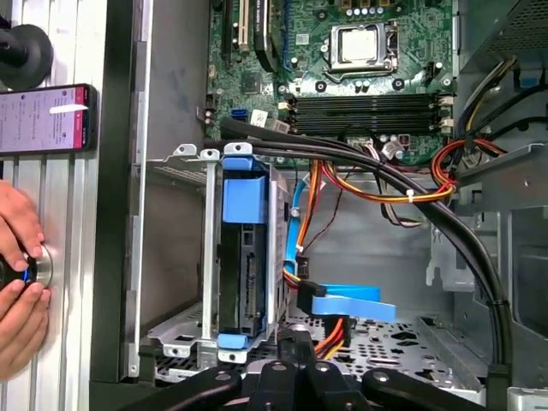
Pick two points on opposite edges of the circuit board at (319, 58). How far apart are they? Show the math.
Actual span: about 24.4 cm
Opposite edges: (209, 63), (451, 53)
Apparent span = sqrt((451 - 209)^2 + (63 - 53)^2) = 242 px
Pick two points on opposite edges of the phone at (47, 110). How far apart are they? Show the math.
Actual span: about 7.9 cm
Opposite edges: (46, 87), (50, 152)
Apparent span = sqrt((50 - 46)^2 + (152 - 87)^2) = 65 px
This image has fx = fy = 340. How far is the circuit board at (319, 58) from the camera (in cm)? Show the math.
Distance = focal length * actual span / apparent span = 340 * 24.4 / 242 = 34.3 cm
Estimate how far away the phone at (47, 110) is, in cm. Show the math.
Distance = focal length * actual span / apparent span = 340 * 7.9 / 65 = 41.3 cm
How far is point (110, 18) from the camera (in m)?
0.206
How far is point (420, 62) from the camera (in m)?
0.326
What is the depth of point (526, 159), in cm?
19.7
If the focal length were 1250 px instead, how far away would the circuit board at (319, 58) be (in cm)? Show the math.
Distance = focal length * actual span / apparent span = 1250 * 24.4 / 242 = 126.0 cm
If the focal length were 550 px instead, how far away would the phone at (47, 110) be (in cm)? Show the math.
Distance = focal length * actual span / apparent span = 550 * 7.9 / 65 = 66.8 cm
